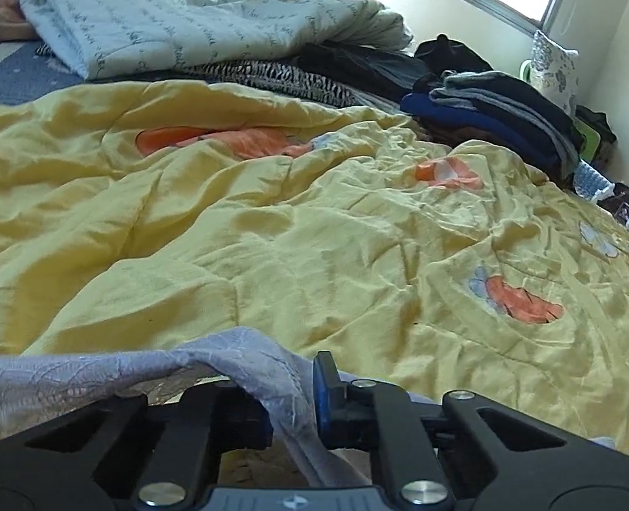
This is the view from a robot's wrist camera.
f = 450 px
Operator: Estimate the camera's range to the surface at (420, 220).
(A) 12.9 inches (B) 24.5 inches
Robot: (A) 12.9 inches
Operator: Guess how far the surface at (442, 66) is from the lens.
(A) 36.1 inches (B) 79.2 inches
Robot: (A) 36.1 inches
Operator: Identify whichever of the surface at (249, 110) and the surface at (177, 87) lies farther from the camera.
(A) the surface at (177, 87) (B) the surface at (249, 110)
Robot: (B) the surface at (249, 110)
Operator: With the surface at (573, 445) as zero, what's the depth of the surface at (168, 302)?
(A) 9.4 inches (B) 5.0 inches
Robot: (B) 5.0 inches
